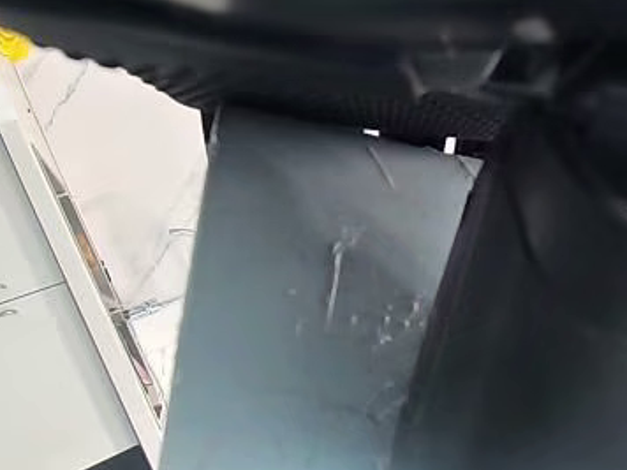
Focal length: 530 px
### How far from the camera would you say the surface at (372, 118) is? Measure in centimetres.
Around 8.6 cm.

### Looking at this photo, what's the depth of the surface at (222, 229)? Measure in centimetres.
Somewhere near 9.0 cm.

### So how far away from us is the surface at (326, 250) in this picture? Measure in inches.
3.6 in.

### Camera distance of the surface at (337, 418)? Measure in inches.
I'd estimate 3.5 in.

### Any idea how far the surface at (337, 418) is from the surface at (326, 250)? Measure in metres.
Approximately 0.028 m.

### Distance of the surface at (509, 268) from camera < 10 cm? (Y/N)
Y.

